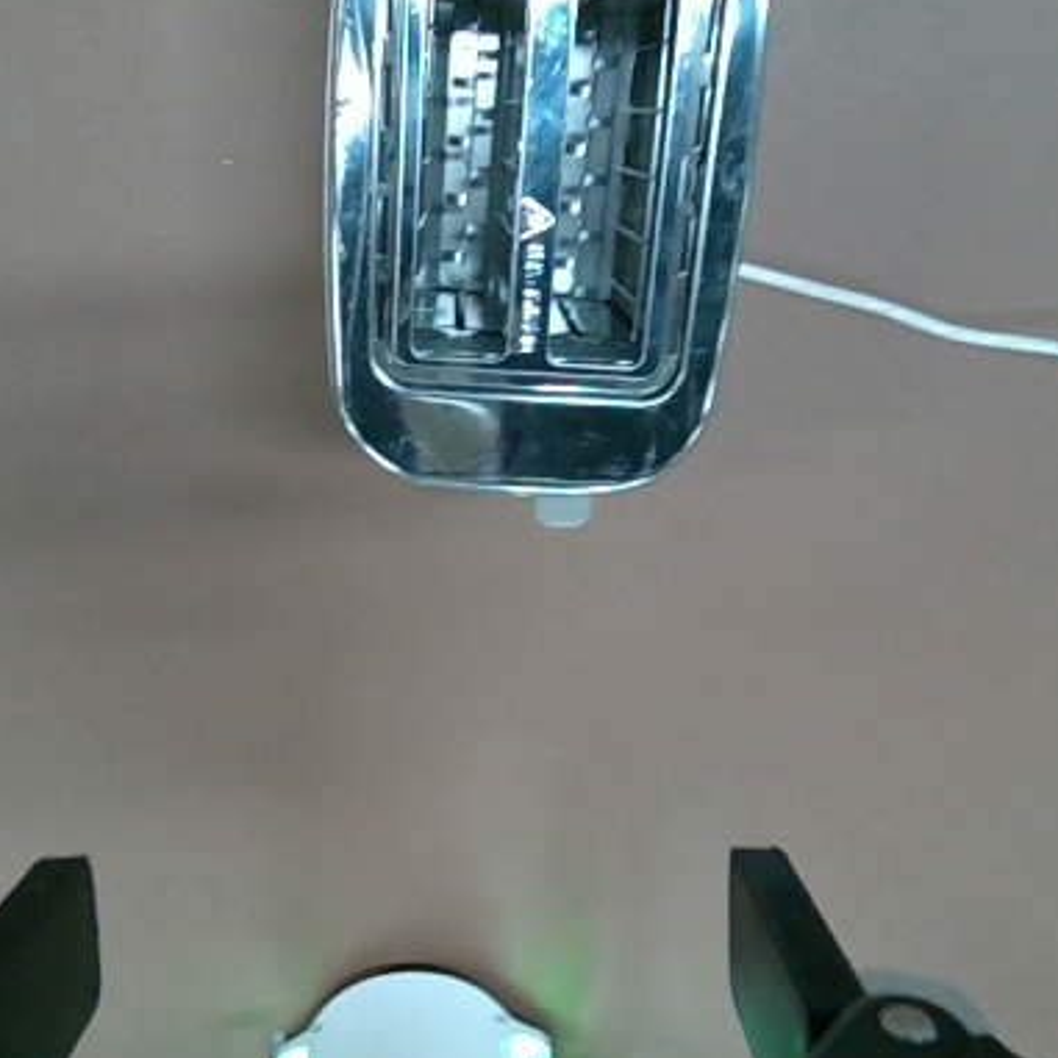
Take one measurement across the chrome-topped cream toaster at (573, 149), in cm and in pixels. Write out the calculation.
Physical size ≈ 15.3 cm
Endpoints: (325, 133), (752, 162)
Apparent size = √((752 − 325)² + (162 − 133)²) = 428 px
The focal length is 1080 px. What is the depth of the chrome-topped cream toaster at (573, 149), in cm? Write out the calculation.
Distance from the camera = focal length × physical size / apparent size = 1080 × 15.3 / 428 = 38.6 cm
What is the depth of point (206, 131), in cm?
54.4
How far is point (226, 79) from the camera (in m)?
0.537
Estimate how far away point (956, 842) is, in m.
0.700
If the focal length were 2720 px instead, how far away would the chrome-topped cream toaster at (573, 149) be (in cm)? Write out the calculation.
Distance from the camera = focal length × physical size / apparent size = 2720 × 15.3 / 428 = 97.2 cm
